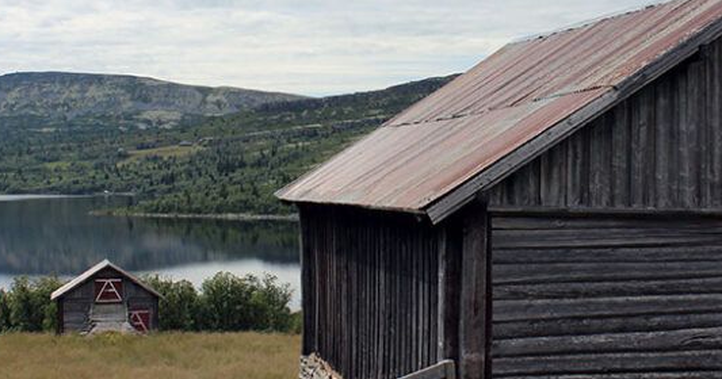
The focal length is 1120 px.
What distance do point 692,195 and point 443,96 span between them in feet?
27.6

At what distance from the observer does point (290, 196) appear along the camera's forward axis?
62.5 ft

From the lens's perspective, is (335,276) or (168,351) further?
(168,351)

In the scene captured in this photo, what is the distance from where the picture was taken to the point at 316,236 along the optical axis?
18.2 m

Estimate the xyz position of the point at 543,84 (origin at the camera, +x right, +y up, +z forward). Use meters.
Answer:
(2.43, 1.39, 14.81)

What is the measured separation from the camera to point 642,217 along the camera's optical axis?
40.3 ft

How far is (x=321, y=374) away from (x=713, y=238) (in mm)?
7564

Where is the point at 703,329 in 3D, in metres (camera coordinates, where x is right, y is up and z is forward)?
(3.86, -1.58, 12.40)

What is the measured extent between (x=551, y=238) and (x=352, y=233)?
4.51m

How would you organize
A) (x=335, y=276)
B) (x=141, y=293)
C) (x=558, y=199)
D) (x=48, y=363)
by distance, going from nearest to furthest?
(x=558, y=199) < (x=335, y=276) < (x=48, y=363) < (x=141, y=293)

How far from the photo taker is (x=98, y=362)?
3818cm

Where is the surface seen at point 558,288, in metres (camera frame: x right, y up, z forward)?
(2.14, -1.08, 12.01)

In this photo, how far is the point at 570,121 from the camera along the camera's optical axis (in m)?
11.5

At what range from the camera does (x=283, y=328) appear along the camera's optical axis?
203 feet

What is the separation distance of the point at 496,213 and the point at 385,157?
17.1 ft

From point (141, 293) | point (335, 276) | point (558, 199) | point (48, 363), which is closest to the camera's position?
point (558, 199)

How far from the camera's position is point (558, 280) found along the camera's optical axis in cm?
1201

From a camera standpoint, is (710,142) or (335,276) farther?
(335,276)

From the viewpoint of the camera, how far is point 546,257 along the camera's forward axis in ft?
39.3

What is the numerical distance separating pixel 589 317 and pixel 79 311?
41.6 meters

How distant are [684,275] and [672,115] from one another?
180 cm

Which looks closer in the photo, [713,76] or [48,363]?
[713,76]

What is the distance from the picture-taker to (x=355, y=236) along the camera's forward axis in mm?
15771
